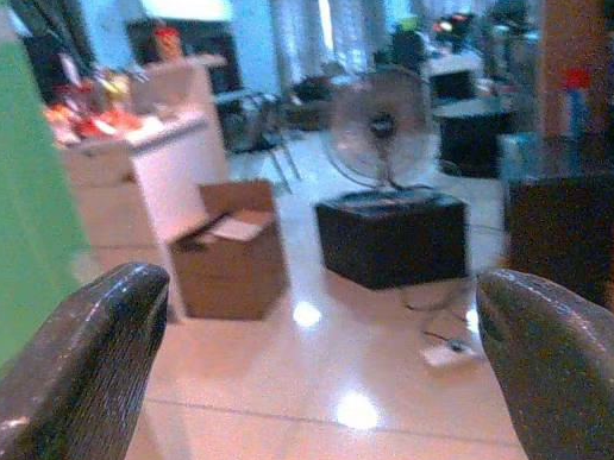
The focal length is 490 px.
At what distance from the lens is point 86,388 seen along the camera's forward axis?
6.3 cm

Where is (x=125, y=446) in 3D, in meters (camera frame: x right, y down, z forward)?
(-0.032, 0.038, 0.081)

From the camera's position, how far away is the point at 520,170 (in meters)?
1.014

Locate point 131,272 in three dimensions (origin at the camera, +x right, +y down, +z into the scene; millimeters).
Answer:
(-32, 8, 87)

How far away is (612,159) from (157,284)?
1103mm

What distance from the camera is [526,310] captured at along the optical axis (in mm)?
85

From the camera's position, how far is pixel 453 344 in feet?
4.014

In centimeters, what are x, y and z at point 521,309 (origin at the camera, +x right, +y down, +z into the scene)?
(3.8, 1.4, 8.6)

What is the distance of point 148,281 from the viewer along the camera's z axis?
0.289 feet

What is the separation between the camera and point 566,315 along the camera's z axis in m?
0.077

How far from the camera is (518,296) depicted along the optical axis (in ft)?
0.289

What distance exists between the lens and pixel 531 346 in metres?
0.082

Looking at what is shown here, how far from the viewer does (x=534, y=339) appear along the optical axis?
0.266 feet
